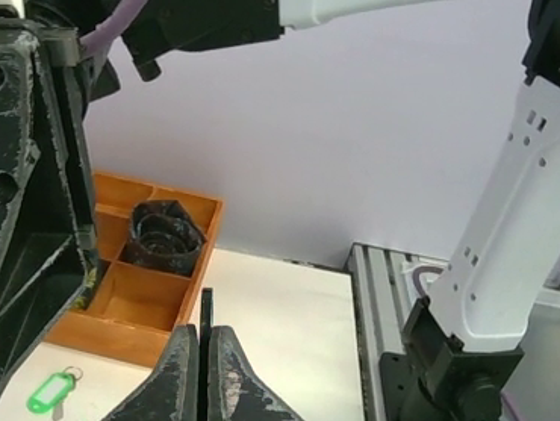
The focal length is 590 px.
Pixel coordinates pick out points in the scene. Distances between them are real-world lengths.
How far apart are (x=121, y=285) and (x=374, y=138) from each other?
0.354 metres

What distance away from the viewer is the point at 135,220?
24.88 inches

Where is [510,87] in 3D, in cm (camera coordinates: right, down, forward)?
(26.0, -13.9, 71.7)

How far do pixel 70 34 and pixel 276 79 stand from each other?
539 millimetres

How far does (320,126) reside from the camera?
74.0 cm

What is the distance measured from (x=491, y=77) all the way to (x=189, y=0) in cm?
54.6

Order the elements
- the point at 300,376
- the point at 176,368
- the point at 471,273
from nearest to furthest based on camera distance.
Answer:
the point at 176,368
the point at 471,273
the point at 300,376

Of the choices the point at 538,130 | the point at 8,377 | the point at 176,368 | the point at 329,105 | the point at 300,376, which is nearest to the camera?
the point at 176,368

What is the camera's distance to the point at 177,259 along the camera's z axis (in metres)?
0.606

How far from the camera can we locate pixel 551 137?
14.92 inches

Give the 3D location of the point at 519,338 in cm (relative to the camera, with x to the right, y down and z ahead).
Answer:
(18.2, 9.8, 46.5)

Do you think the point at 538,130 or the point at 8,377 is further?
the point at 538,130

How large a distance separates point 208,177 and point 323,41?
220 mm

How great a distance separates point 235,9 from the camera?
0.831 ft

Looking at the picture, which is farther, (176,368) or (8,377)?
(8,377)

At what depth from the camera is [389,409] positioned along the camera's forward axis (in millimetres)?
568

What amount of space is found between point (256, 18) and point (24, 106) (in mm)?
127

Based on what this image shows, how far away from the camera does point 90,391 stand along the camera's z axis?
513 mm

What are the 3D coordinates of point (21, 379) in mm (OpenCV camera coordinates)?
(-235, 153, 506)

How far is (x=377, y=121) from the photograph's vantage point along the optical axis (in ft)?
2.417

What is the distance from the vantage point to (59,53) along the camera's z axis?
0.178 metres

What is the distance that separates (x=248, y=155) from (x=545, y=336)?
42.5 centimetres

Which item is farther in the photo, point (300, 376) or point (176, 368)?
point (300, 376)
